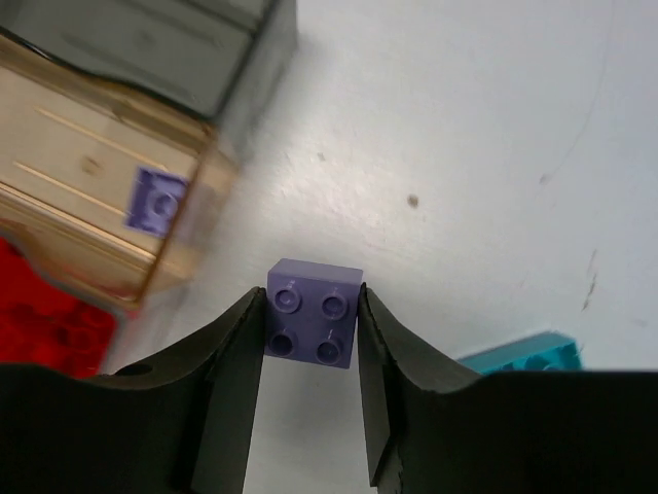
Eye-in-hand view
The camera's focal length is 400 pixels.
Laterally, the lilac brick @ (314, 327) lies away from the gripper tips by 1 mm to the right.
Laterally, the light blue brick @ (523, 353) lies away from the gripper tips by 106 mm to the right.
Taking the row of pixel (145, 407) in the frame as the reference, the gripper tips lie above it.
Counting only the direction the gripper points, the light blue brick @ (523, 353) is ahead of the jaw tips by 9 mm.
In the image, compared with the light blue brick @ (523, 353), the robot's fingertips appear higher.
